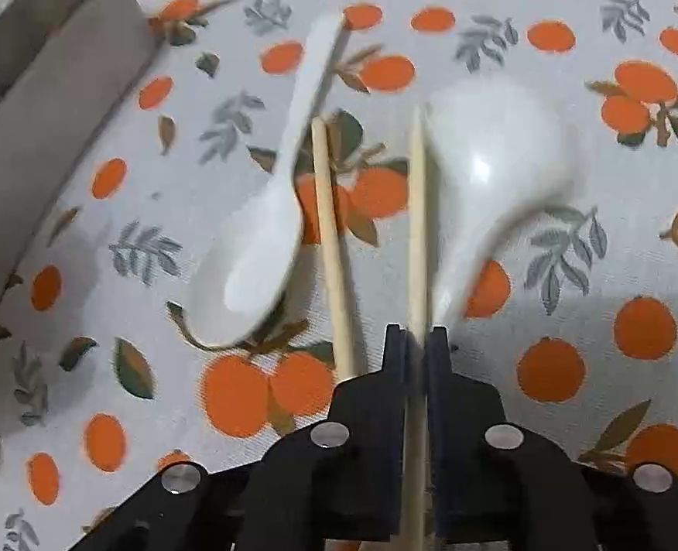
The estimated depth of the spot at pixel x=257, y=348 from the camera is 0.15m.
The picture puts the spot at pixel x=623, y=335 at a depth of 0.12m.
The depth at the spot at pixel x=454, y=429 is 0.08m.
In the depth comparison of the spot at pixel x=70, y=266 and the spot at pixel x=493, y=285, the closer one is the spot at pixel x=493, y=285.
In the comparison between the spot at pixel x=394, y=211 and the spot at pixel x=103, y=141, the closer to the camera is the spot at pixel x=394, y=211.
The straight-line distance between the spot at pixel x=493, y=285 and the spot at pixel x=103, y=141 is 0.19m.
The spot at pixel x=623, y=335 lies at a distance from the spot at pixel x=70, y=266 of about 0.21m.
